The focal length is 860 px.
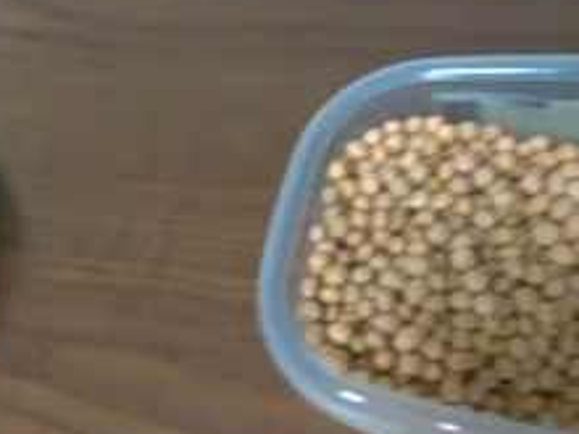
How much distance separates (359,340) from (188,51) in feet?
0.648

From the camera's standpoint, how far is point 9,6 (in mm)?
445

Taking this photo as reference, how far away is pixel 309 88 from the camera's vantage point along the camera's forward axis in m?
0.381

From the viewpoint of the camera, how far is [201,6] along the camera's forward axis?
1.369 feet

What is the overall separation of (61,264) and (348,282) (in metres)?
0.146

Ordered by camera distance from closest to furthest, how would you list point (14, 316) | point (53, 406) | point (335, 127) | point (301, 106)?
point (335, 127)
point (53, 406)
point (14, 316)
point (301, 106)

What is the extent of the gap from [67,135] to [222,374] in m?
0.144

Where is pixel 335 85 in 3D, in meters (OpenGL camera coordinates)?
(0.017, 0.054, -0.380)

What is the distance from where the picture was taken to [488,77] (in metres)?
0.281

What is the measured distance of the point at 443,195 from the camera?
28.0cm

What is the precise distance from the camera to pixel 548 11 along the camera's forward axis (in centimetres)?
37.8

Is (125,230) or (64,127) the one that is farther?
(64,127)

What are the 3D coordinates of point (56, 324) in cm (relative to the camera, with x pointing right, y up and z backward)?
(-9.6, -4.4, -34.4)

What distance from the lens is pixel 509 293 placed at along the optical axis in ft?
0.878

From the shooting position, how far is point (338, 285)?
0.265m

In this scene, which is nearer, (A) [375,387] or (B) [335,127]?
(A) [375,387]

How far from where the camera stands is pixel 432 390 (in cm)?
25.1

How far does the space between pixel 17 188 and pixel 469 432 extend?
242 millimetres

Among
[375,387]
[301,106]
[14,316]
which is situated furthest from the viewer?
[301,106]

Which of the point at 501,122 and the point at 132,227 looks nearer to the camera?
the point at 501,122

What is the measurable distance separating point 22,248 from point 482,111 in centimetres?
19.7

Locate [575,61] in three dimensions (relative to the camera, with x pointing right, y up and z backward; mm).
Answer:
(79, 44, -277)
